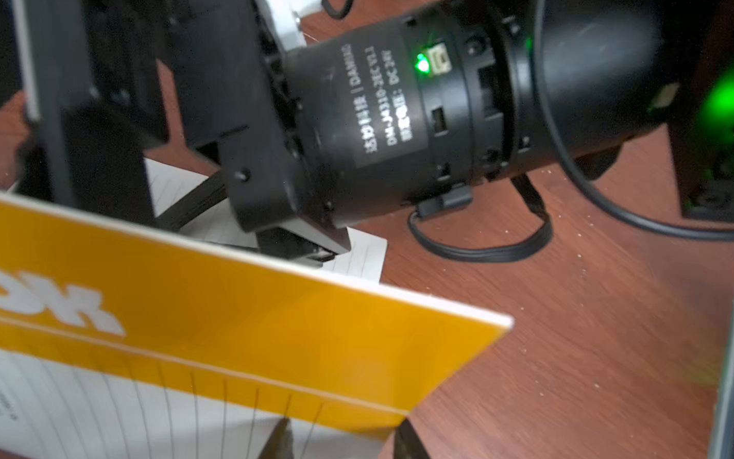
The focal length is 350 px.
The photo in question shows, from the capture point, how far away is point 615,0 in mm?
97

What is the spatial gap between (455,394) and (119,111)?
0.590 ft

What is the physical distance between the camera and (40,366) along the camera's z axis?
3.36 inches

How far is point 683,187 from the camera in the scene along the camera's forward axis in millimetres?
101

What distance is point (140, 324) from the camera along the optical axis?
2.79 inches

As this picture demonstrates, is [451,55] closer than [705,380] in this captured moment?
Yes

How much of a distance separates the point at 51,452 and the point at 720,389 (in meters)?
0.344

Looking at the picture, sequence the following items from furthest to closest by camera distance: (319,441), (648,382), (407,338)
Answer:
(648,382), (319,441), (407,338)

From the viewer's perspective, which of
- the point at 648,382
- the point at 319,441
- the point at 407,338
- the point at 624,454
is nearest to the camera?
the point at 407,338

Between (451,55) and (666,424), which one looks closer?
(451,55)

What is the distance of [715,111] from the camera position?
0.283 ft

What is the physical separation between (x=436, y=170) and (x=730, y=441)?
0.800 ft

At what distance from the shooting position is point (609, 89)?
101mm

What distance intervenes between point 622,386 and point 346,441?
0.632 ft

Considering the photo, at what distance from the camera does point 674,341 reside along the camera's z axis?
23.0 centimetres

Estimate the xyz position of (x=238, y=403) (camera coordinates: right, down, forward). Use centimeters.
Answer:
(-3.3, 4.1, 8.5)

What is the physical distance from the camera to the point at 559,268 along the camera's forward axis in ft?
0.773

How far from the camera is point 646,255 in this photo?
0.259 m

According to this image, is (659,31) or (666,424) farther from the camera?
(666,424)

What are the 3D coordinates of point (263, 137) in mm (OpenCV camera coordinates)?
(-24, -19, 78)

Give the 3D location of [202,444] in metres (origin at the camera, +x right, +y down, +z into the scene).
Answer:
(-0.050, 0.060, 0.100)

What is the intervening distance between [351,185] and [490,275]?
0.477 ft

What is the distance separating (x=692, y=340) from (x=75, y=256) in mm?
318
